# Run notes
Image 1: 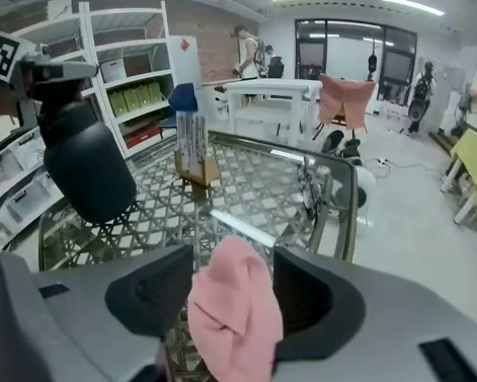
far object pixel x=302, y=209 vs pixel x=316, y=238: pixel x=302, y=209
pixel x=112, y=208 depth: 23.1 cm
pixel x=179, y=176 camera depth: 36.0 cm
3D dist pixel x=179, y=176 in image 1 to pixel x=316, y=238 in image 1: 31.8 cm
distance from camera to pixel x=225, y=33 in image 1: 248.9 cm
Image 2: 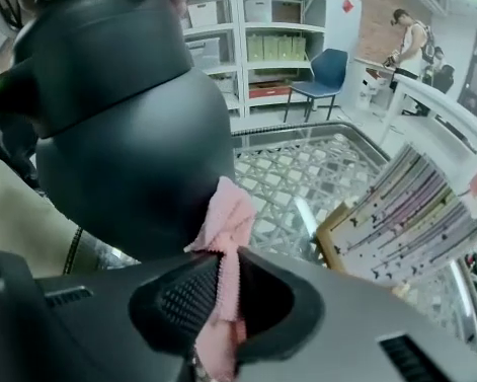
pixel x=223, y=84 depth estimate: 185.7 cm
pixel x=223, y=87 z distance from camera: 189.3 cm
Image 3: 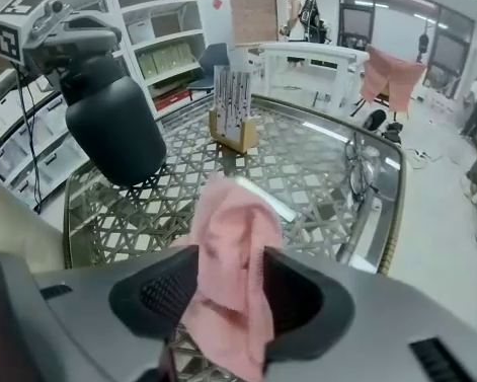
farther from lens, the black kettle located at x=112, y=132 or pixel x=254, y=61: pixel x=254, y=61
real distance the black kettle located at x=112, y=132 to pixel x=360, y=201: 37.7 cm
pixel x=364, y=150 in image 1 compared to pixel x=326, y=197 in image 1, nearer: pixel x=326, y=197 in image 1
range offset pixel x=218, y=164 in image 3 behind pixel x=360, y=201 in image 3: 8.5 cm
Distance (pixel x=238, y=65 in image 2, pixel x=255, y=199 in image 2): 162.3 cm
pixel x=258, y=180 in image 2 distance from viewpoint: 25.9 cm
